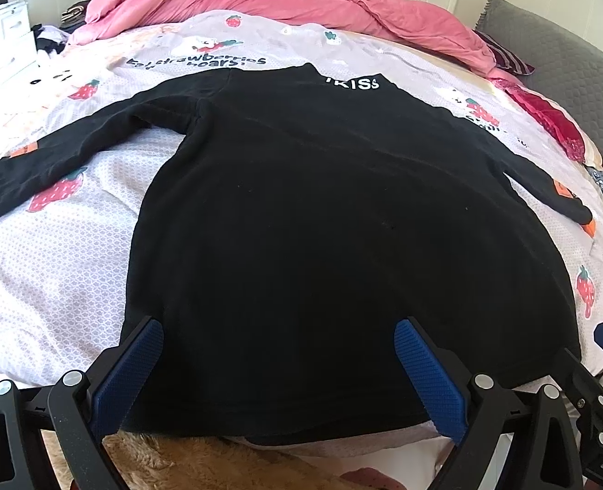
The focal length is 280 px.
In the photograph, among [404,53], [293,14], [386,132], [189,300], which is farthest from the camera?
[293,14]

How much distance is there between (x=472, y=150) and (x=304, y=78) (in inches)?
10.60

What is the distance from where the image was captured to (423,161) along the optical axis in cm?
28.5

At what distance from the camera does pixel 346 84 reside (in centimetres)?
39.1

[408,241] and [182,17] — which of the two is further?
[182,17]

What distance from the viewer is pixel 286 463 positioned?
0.143 metres

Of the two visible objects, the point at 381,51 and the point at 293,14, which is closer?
the point at 381,51

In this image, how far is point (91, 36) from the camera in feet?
1.779

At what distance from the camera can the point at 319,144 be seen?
0.266 m

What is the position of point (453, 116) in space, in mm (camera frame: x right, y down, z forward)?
(268, -219, 403)

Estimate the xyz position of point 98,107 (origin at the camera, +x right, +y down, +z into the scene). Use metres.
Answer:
(-0.268, -0.187, 0.274)

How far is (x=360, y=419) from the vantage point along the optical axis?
0.438ft

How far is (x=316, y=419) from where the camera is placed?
0.129 meters

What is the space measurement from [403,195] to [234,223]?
15.2 centimetres

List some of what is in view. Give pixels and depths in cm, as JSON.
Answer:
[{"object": "sheet", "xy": [46, 271], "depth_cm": 13.7}, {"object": "shirt", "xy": [323, 225], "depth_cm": 19.6}]

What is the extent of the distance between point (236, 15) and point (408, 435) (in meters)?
0.938

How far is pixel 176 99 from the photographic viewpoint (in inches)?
9.56

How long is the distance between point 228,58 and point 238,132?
0.279 m
